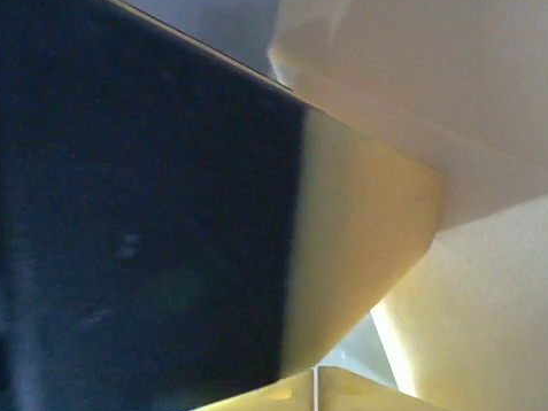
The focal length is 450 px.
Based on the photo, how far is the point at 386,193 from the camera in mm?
60

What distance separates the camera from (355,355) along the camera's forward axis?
102 mm

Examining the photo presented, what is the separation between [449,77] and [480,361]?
53 millimetres

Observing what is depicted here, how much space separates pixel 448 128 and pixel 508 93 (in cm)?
1.1

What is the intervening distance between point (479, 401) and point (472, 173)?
45 millimetres

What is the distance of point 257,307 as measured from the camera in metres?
0.054

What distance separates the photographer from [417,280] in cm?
8.7

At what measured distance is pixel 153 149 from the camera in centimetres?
4.6

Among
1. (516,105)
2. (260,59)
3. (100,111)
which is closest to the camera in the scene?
(100,111)

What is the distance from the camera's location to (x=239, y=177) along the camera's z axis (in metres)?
0.049

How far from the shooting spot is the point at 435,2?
73 millimetres

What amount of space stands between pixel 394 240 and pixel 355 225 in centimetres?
1.4

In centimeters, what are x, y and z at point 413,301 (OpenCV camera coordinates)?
(2.8, 1.9, 8.9)

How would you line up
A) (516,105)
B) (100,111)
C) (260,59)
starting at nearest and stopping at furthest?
(100,111), (516,105), (260,59)

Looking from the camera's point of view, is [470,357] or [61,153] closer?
[61,153]

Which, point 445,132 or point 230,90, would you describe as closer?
point 230,90

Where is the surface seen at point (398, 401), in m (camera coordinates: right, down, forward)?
(0.021, 0.033, 0.072)

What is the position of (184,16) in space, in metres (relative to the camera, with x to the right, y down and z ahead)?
(-0.022, -0.047, 0.115)

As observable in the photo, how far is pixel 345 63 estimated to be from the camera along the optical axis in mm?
87

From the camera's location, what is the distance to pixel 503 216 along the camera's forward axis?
0.240 ft

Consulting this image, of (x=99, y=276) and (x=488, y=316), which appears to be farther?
(x=488, y=316)
